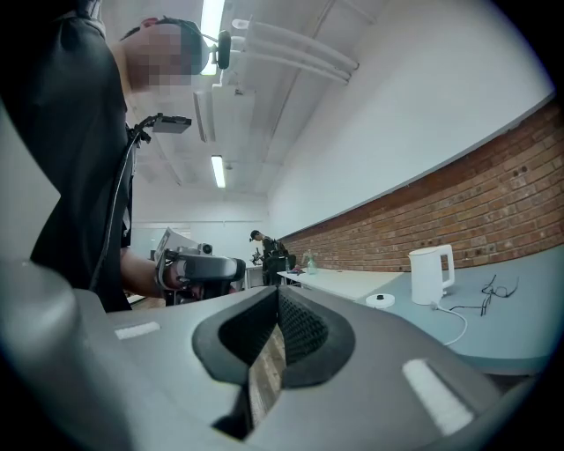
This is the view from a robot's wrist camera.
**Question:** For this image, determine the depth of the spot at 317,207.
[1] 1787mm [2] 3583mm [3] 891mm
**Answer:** 1

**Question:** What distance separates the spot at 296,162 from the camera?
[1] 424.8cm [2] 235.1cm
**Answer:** 2

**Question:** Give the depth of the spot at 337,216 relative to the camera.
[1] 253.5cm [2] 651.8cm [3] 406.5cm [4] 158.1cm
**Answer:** 4

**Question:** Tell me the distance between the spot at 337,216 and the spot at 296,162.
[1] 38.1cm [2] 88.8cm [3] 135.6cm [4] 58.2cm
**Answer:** 3

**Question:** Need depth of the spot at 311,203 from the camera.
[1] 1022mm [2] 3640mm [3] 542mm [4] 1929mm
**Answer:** 4

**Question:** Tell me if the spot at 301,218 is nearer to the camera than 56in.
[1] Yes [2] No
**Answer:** 2

